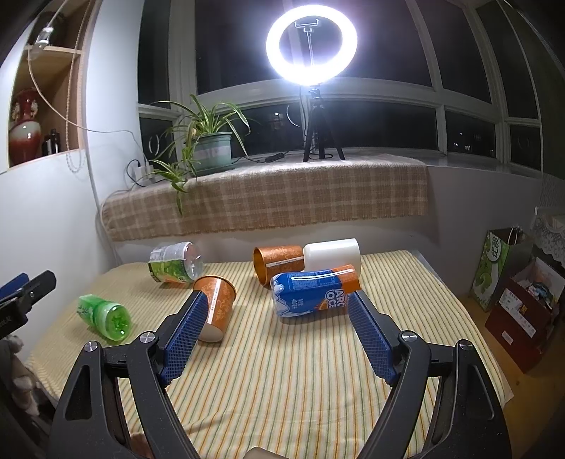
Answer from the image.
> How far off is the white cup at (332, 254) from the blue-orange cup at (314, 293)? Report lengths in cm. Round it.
9 centimeters.
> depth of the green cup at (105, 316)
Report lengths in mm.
247 millimeters.
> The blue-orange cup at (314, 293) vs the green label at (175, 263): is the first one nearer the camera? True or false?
True.
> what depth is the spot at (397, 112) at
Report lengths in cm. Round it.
102 centimeters.
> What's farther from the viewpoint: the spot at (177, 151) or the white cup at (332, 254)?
The spot at (177, 151).
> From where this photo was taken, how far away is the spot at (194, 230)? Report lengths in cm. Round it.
53 centimeters.
